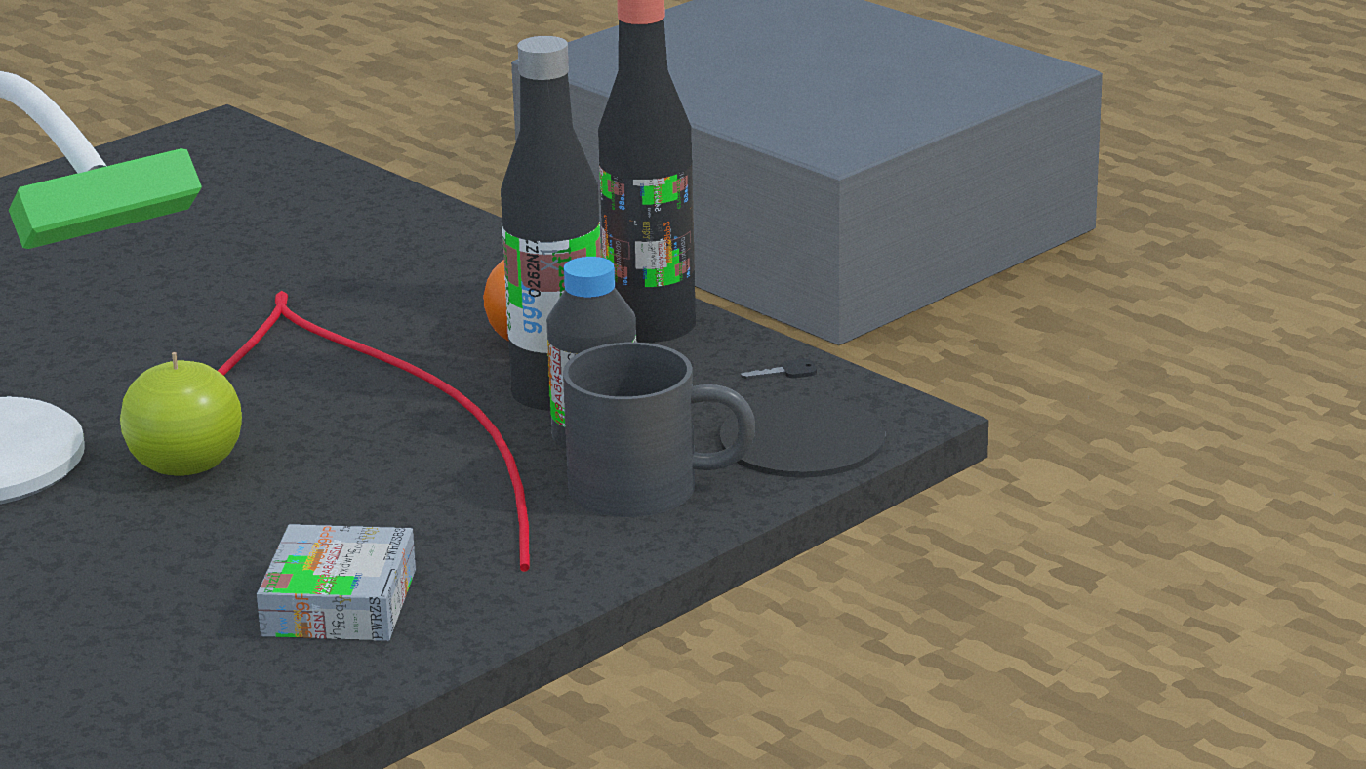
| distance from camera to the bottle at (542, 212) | 1.76 m |
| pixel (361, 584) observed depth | 1.57 m |
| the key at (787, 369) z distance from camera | 1.86 m |
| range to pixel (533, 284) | 1.78 m |
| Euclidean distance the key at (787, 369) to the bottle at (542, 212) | 0.20 m |
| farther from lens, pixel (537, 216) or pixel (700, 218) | Pixel (700, 218) |
